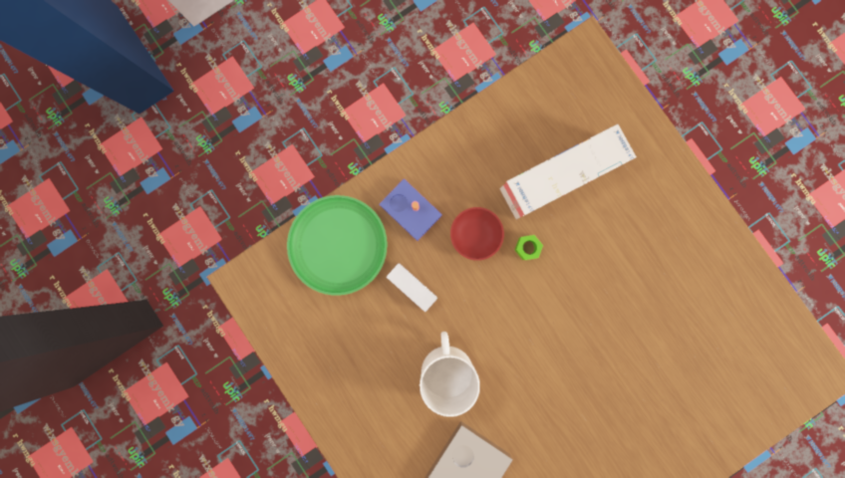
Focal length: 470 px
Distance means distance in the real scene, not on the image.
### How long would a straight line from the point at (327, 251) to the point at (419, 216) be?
~16.7 cm

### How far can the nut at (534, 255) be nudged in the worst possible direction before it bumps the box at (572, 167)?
~3.2 cm

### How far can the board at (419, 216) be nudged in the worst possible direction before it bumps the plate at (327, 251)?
~1.5 cm

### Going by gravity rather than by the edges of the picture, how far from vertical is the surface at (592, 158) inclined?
~90 deg

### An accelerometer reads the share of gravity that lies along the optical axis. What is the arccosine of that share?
~3 deg

